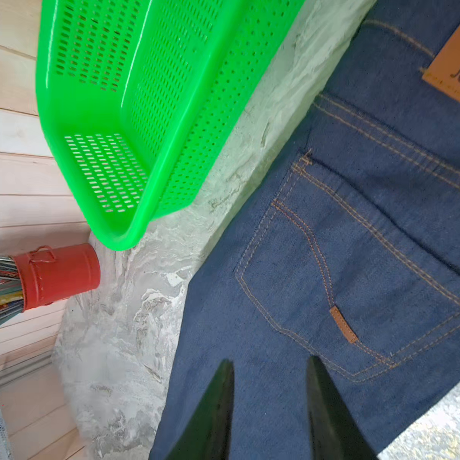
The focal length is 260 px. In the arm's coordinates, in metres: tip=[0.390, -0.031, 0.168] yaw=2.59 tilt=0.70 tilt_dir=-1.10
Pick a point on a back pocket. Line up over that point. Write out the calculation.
Back pocket: at (354, 279)
Where the gripper would land: (358, 279)
Error right in the image ≈ -0.003 m
Error up in the image ≈ -0.001 m
Image right, in the arm's axes = (cos(yaw), sin(yaw)) = (cos(2.59), sin(2.59)) = (-0.852, 0.524)
Image up, in the arm's axes = (-sin(yaw), cos(yaw)) = (-0.524, -0.852)
Move = error right * image right + error up * image up = -0.003 * (-0.852, 0.524) + (-0.001) * (-0.524, -0.852) = (0.003, -0.001) m
New position = tip + move = (0.390, -0.031) + (0.003, -0.001) = (0.393, -0.032) m
Distance to move = sqrt(0.003^2 + (-0.001)^2) = 0.003 m
Lined up already (within 0.02 m)? 0.003 < 0.02, so yes
